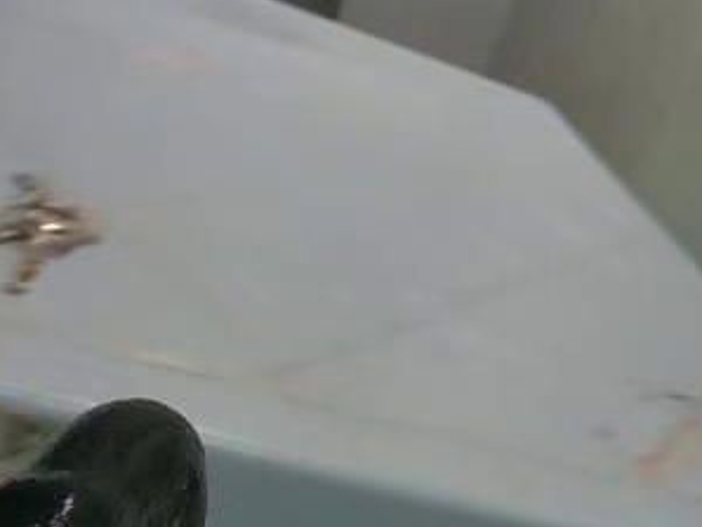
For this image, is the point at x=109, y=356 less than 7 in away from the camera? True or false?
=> false
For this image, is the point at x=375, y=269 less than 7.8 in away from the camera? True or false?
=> false
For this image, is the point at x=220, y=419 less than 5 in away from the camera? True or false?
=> false
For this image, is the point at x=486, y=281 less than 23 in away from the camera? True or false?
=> true
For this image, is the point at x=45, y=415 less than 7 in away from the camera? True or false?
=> false
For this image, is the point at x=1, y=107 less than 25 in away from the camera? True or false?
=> true
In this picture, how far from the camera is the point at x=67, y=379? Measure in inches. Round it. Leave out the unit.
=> 11
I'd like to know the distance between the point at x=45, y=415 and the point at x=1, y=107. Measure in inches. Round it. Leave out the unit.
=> 9
